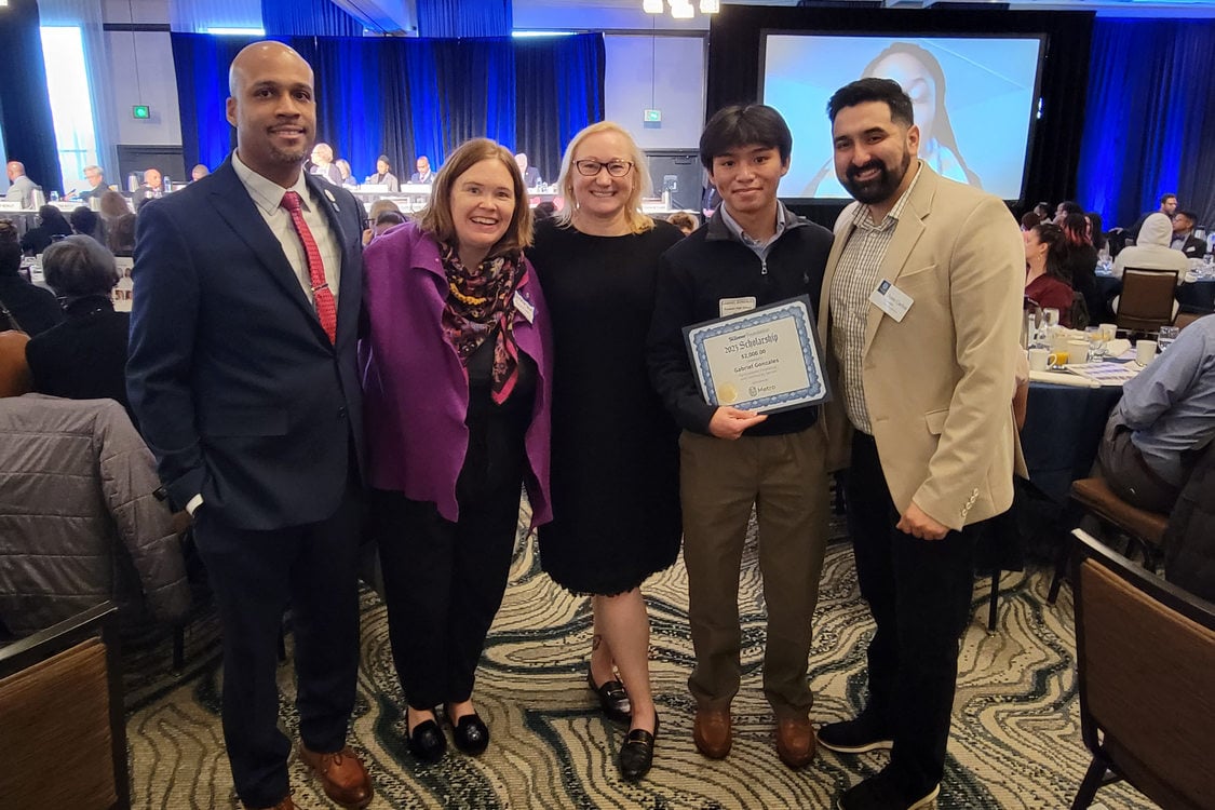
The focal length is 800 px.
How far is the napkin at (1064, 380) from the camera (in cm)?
324.0
